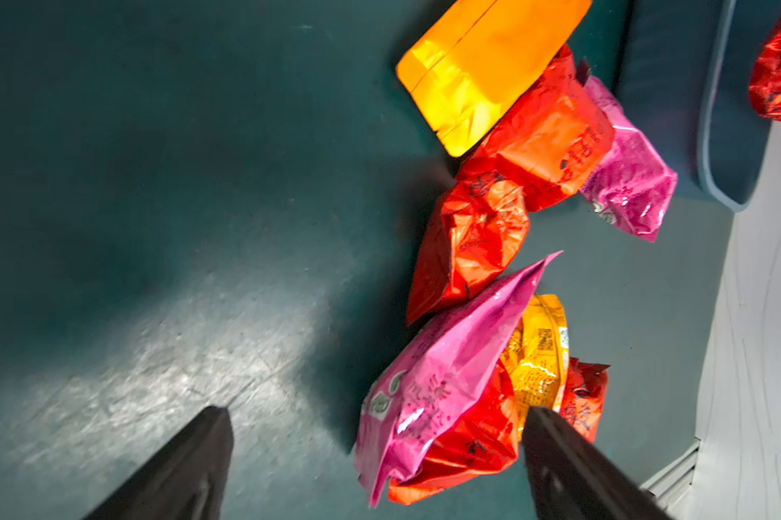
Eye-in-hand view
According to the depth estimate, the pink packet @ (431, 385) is 149 mm from the camera.
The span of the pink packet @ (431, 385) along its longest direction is 122 mm.
